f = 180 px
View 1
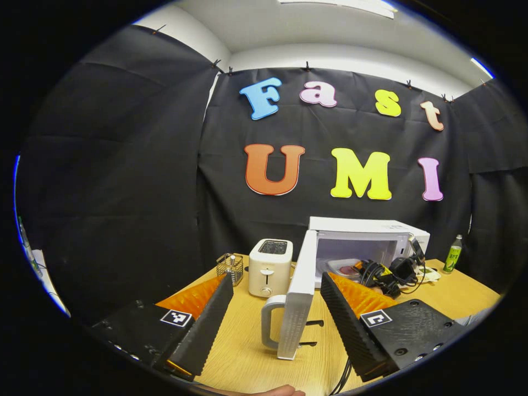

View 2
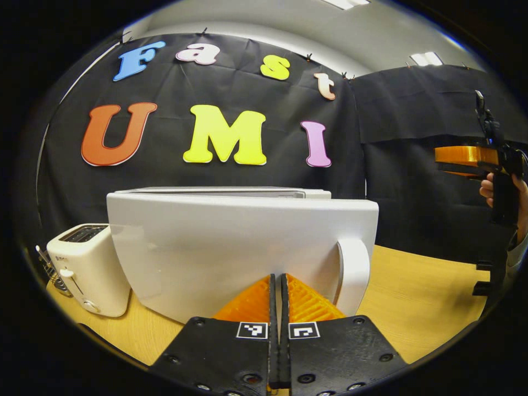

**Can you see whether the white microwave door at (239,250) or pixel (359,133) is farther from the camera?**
pixel (359,133)

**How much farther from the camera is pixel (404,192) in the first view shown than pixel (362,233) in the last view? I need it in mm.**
570 mm

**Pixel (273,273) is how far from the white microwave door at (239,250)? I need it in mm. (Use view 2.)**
37 mm

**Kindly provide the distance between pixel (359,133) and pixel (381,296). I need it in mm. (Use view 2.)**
1144 mm

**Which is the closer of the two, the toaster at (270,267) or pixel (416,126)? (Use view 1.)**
the toaster at (270,267)

